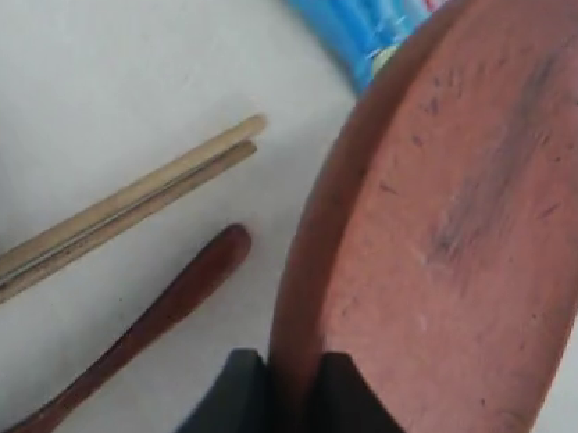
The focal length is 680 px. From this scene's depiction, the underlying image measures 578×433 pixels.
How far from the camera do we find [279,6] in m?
0.290

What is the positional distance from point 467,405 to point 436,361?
24mm

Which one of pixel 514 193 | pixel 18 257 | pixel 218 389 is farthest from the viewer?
pixel 18 257

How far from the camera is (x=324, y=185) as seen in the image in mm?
112

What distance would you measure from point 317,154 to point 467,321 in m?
0.141

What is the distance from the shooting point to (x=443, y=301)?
0.522 feet

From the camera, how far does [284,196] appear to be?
11.42 inches

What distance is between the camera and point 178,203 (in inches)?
10.67

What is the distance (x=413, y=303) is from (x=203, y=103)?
154 mm

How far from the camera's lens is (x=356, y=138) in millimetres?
113

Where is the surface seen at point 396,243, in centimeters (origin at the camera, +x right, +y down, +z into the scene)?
(2.2, 0.5, 13.9)

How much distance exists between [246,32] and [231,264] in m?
0.096

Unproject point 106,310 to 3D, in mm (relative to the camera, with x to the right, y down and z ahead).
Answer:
(-70, 36, 259)

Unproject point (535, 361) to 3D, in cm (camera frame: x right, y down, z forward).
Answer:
(7.3, 4.3, 20.4)

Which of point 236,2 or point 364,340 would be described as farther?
point 236,2

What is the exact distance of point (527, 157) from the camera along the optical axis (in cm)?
17.1

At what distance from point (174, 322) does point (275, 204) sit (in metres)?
0.065

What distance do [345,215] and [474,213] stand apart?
63 millimetres

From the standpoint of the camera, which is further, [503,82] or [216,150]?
[216,150]

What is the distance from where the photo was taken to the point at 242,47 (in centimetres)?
28.3

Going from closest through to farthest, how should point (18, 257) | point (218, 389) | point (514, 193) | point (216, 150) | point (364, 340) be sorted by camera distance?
point (218, 389) → point (364, 340) → point (514, 193) → point (18, 257) → point (216, 150)

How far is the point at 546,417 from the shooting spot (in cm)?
35.4

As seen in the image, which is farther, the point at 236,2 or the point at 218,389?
the point at 236,2
